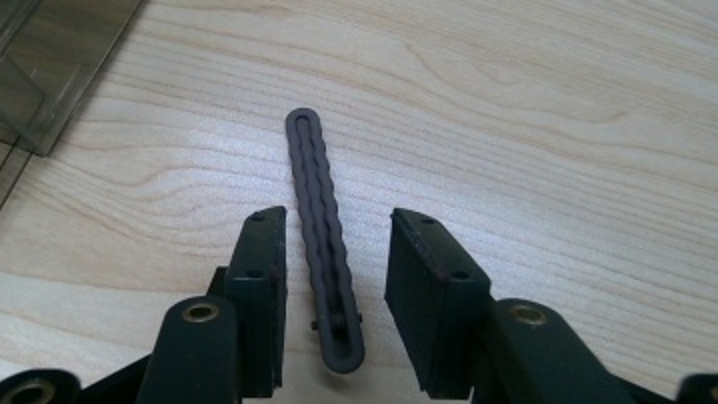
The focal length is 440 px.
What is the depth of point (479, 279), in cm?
7.1
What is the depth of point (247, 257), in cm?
7.8
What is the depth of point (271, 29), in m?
0.151
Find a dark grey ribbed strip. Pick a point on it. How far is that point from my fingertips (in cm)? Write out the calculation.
Where the fingertips would meet: pixel (337, 255), depth ≈ 11.2 cm
Dark grey ribbed strip: pixel (321, 221), depth ≈ 12.3 cm
Forward = object depth − fingertip depth = 12.3 − 11.2 = 1.1 cm
Right of the fingertips ≈ -0.4 cm
Down from the fingertips ≈ -0.9 cm
Total distance = √(forward² + right² + down²) = √(1.1² + (-0.4)² + (-0.9)²) = 1.5 cm
